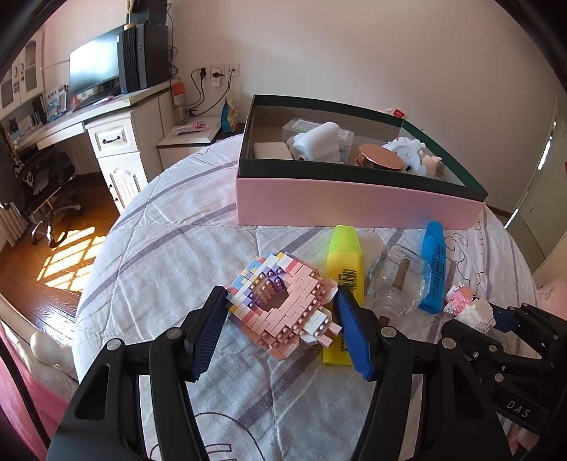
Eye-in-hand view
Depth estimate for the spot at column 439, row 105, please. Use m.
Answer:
approx. 1.035 metres
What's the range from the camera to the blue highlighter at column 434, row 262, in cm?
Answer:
approx. 14.8 centimetres
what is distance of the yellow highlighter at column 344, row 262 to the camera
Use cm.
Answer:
approx. 13.9 centimetres
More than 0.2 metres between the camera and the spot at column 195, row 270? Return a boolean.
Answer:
false
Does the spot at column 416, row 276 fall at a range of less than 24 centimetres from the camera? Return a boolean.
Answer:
true
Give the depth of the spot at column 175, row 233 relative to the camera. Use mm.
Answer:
approx. 158 millimetres
